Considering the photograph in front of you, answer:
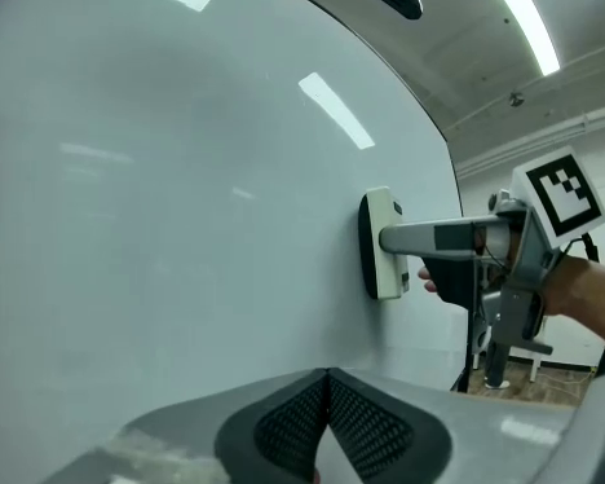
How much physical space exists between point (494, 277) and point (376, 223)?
0.413 feet

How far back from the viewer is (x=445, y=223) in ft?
0.426

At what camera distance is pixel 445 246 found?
0.424ft

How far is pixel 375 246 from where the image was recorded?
178mm

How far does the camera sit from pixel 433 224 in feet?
0.445

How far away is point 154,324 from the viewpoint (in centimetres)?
9.2

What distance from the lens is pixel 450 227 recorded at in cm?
12.7

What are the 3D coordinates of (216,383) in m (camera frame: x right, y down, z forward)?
(-0.058, 0.090, 0.103)

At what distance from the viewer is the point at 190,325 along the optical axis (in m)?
0.105

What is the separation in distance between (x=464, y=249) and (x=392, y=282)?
0.237ft

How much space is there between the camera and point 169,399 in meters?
0.083

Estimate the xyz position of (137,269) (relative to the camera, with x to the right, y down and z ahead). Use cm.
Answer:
(-9.6, 1.3, 9.5)

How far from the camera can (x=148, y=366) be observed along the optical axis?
0.083 m

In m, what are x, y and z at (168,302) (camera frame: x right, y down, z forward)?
(-0.080, 0.034, 0.101)
